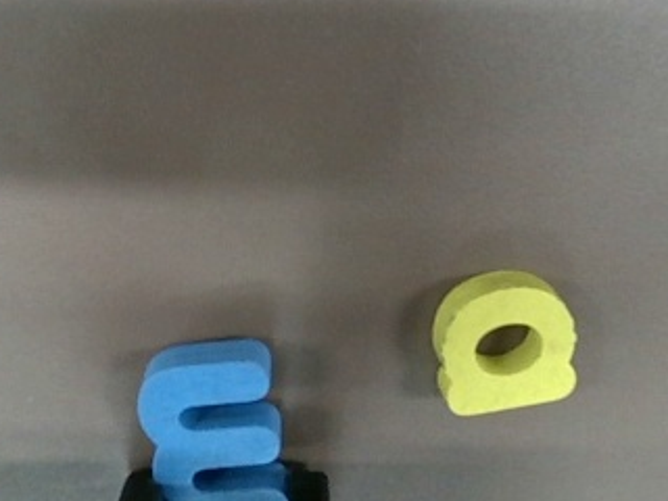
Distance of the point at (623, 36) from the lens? Somewhere near 0.133 m.
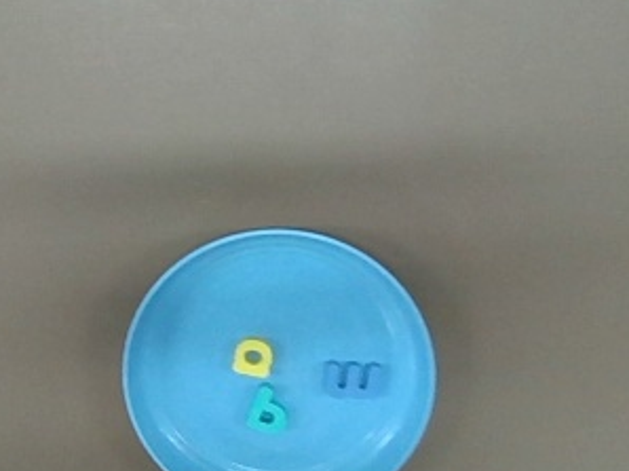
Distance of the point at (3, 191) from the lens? Somewhere near 0.508 m.
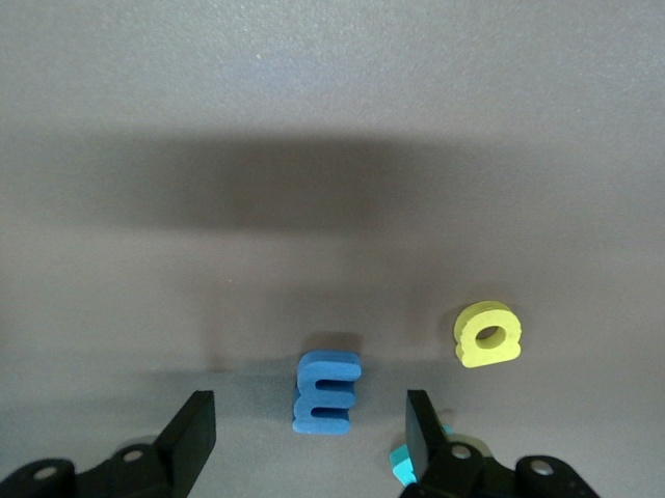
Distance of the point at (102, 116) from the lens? Somewhere near 0.121 m.
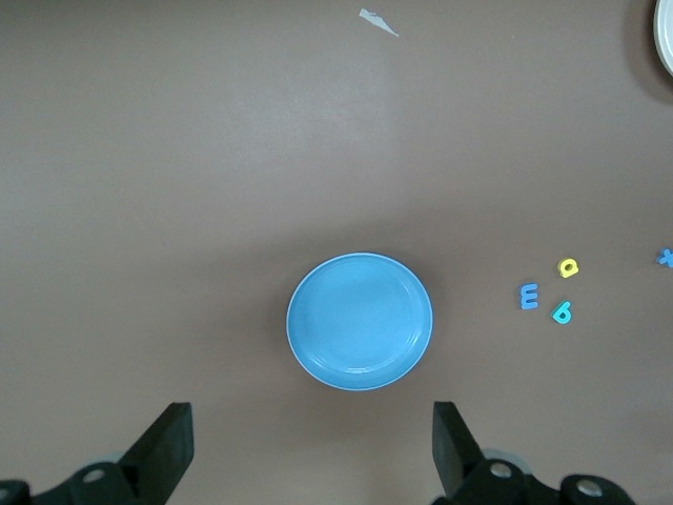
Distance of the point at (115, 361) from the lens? Somewhere near 0.565 m.
